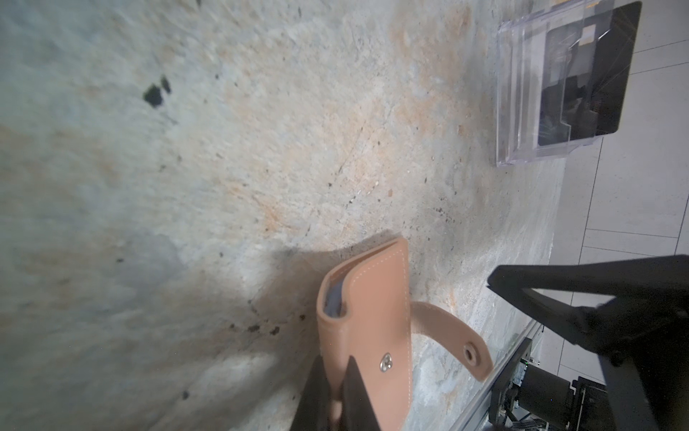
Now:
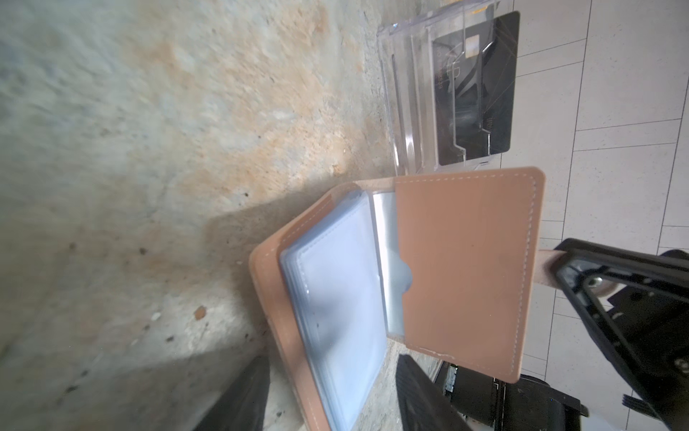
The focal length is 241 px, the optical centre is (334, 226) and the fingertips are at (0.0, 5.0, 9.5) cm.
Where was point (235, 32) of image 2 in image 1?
[427, 24]
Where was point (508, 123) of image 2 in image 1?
[619, 105]
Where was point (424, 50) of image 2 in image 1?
[536, 41]
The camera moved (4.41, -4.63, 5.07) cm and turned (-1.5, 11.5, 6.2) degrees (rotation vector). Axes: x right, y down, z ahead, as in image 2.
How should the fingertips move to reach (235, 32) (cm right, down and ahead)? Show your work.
In image 1: (427, 24)
Lens distortion: small
Corrected for the turn = (427, 24) rotated by (1.5, -11.5, -6.2) degrees = (355, 17)
Shift in x = 355 − 235 = 120 px
Pixels from centre = 355 − 334 = 21 px
Depth = (focal length × move right − pixels from centre × move ahead) ÷ shift = (241 × 4.41 − 21 × 5.07) ÷ 120 = (1062.81 − 106.47) ÷ 120 = 956.34 ÷ 120 = 8.0 cm
Right of the camera ≈ -3.3 cm
Down from the camera ≈ -6.0 cm
Offset = (right, down, depth) − fingertips = (-3.3, -6.0, 8.0) − (0.0, 5.0, 9.5) = (-3.3, -11.0, -1.5) cm
If I closed now, would that point be between the fingertips? no
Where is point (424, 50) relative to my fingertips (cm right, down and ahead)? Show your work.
In image 1: (536, 41)
Lens distortion: small
Corrected for the turn = (536, 41) rotated by (1.5, -11.5, -6.2) degrees = (450, 38)
Shift in x = 450 − 424 = 26 px
Pixels from centre = 450 − 334 = 116 px
Depth = (focal length × move right − pixels from centre × move ahead) ÷ shift = (241 × 4.41 − 116 × 5.07) ÷ 26 = (1062.81 − 588.12) ÷ 26 = 474.69 ÷ 26 = 18.3 cm
Right of the camera ≈ 6.9 cm
Down from the camera ≈ -12.6 cm
Offset = (right, down, depth) − fingertips = (6.9, -12.6, 18.3) − (0.0, 5.0, 9.5) = (6.9, -17.6, 8.8) cm
If I closed now, would that point be between the fingertips? no
